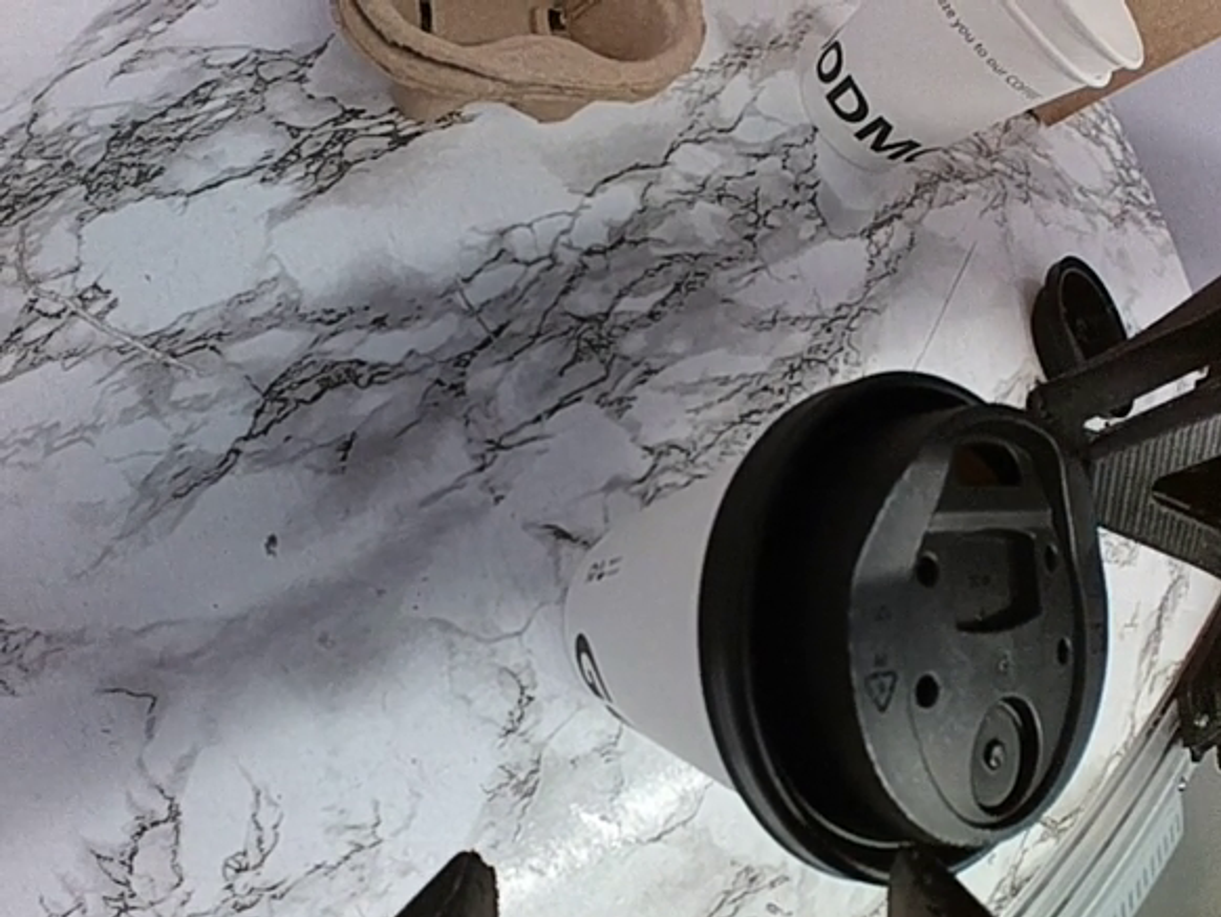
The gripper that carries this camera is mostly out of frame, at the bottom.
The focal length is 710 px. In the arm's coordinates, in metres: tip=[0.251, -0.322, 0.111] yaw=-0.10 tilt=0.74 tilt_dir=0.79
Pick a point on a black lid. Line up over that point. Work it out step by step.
Black lid: at (903, 599)
Going straight down, the gripper lands at: (504, 755)
Offset right in the image ≈ 0.022 m
Offset up in the image ≈ 0.041 m
Image right, in the arm's axes = (cos(yaw), sin(yaw)) = (cos(-0.10), sin(-0.10)) = (0.995, -0.100)
Image up, in the arm's axes = (-sin(yaw), cos(yaw)) = (0.100, 0.995)
Move = offset right × image right + offset up × image up = 0.022 × (0.995, -0.100) + 0.041 × (0.100, 0.995) = (0.026, 0.039) m
New position = tip + move = (0.251, -0.322) + (0.026, 0.039) = (0.277, -0.283) m
Distance to move = √(0.026² + 0.039²) = 0.047 m
Already lined up (within 0.02 m)? 0.047 ≥ 0.02, so no
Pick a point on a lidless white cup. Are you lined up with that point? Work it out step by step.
Lidless white cup: at (915, 74)
Going straight down, the gripper lands at: (504, 755)
Offset right in the image ≈ 0.124 m
Offset up in the image ≈ 0.228 m
Image right, in the arm's axes = (cos(yaw), sin(yaw)) = (cos(-0.10), sin(-0.10)) = (0.995, -0.100)
Image up, in the arm's axes = (-sin(yaw), cos(yaw)) = (0.100, 0.995)
Move = offset right × image right + offset up × image up = 0.124 × (0.995, -0.100) + 0.228 × (0.100, 0.995) = (0.146, 0.214) m
New position = tip + move = (0.251, -0.322) + (0.146, 0.214) = (0.397, -0.108) m
Distance to move = √(0.146² + 0.214²) = 0.259 m
Lined up (within 0.02 m)? 0.259 ≥ 0.02, so no
